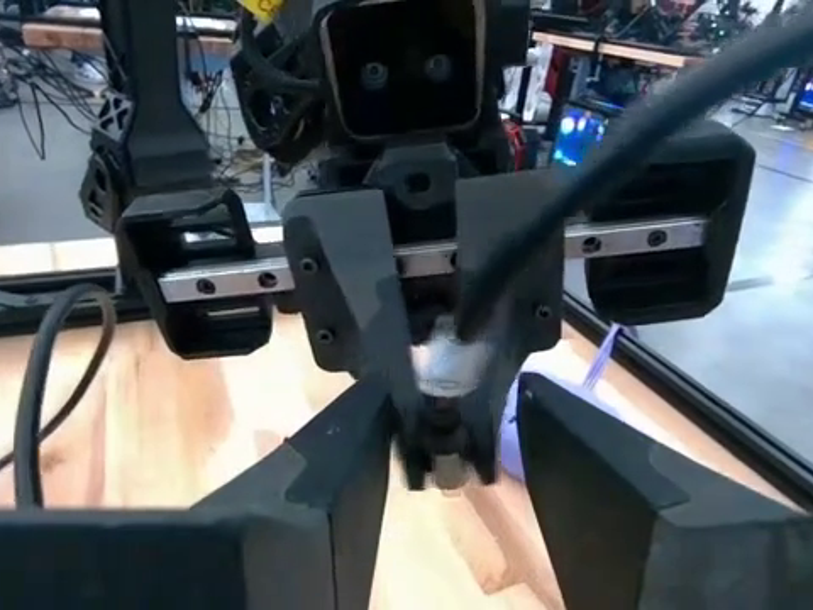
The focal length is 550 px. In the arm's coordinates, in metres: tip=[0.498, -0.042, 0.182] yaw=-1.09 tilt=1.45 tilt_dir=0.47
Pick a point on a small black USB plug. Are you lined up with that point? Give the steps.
Small black USB plug: at (441, 449)
Where the gripper would land if lowered straight down: (456, 395)
Gap right in the image ≈ -0.003 m
Gap up in the image ≈ -0.008 m
Image right, in the arm's axes = (cos(yaw), sin(yaw)) = (cos(-1.09), sin(-1.09)) = (0.462, -0.887)
Image up, in the arm's axes = (-sin(yaw), cos(yaw)) = (0.887, 0.462)
Move = gap right × image right + gap up × image up = -0.003 × (0.462, -0.887) + (-0.008) × (0.887, 0.462) = (-0.008, -0.001) m
Target = tip + move = (0.498, -0.042) + (-0.008, -0.001) = (0.490, -0.043) m
Length of the move = √((-0.008)² + (-0.001)²) = 0.008 m
Lined up (within 0.02 m)? 0.008 < 0.02, so yes
